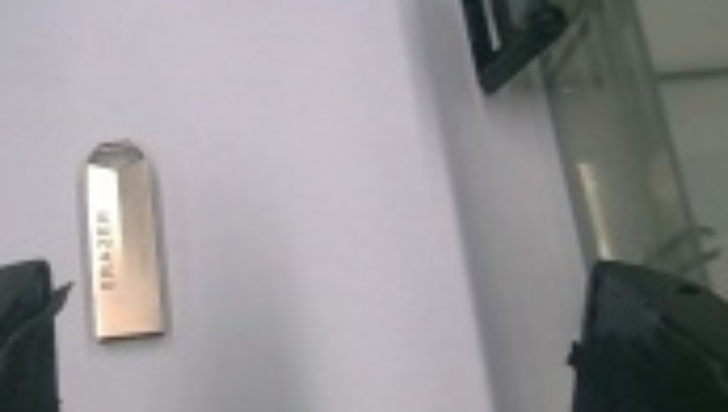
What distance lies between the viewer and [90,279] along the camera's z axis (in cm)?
16.1

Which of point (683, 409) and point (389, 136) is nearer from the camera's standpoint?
point (683, 409)

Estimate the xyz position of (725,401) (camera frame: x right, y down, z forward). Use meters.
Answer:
(0.028, 0.015, 0.074)

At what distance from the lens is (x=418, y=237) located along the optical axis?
172 mm

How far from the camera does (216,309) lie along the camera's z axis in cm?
16.2

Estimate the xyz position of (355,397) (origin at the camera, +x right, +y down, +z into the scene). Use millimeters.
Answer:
(-2, 34, 160)

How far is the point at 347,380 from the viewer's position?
160 mm

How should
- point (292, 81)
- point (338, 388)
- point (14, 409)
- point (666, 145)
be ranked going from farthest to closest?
point (292, 81)
point (338, 388)
point (666, 145)
point (14, 409)

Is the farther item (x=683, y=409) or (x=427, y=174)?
(x=427, y=174)

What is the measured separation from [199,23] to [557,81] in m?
0.070

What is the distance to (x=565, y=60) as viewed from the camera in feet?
0.551

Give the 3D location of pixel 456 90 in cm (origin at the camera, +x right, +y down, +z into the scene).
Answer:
(1.7, -2.2, 18.5)

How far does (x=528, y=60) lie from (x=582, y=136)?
0.055 ft

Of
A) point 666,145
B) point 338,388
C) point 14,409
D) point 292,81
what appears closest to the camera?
point 14,409

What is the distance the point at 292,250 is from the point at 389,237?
1.8 centimetres

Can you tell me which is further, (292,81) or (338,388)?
(292,81)

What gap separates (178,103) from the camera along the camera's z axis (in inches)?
6.95

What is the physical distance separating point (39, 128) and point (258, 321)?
57 mm

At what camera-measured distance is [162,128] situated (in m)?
0.174

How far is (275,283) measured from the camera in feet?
0.542

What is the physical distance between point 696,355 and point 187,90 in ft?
0.399

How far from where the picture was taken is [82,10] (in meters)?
0.181

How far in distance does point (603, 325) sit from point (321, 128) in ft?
0.306
